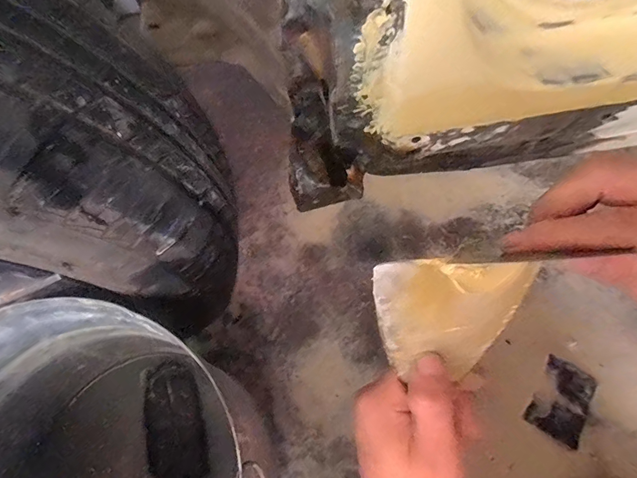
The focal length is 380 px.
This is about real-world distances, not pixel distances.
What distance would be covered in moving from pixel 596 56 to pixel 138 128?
13.24 inches

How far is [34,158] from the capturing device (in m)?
0.163

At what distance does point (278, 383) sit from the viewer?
562mm

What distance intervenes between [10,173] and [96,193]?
3.8cm

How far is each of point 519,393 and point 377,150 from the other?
1.514 ft

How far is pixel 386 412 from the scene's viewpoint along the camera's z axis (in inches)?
9.09

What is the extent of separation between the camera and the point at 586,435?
0.566 metres

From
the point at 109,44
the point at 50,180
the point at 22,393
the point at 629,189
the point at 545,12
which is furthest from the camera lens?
the point at 22,393

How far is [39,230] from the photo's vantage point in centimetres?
18.2

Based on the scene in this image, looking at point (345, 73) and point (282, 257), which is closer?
point (345, 73)

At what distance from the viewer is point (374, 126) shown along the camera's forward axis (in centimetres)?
30.6

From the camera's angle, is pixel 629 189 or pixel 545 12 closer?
pixel 629 189

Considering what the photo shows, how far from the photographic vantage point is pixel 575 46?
0.306m

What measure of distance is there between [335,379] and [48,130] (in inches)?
19.57

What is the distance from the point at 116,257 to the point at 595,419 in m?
0.673

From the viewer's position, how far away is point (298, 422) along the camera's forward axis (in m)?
0.543

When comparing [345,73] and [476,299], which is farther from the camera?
[345,73]

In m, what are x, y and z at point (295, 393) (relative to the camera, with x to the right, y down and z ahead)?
(-0.035, 0.229, 0.557)

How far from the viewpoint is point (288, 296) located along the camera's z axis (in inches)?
24.45

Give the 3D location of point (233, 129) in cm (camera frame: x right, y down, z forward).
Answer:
(-18.1, -23.2, 78.2)

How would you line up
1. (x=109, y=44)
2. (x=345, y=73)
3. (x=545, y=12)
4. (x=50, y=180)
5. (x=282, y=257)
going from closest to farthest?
(x=50, y=180)
(x=109, y=44)
(x=345, y=73)
(x=545, y=12)
(x=282, y=257)

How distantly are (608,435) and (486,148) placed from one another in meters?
0.487

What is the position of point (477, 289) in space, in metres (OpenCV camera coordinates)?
(0.088, 0.028, 0.221)
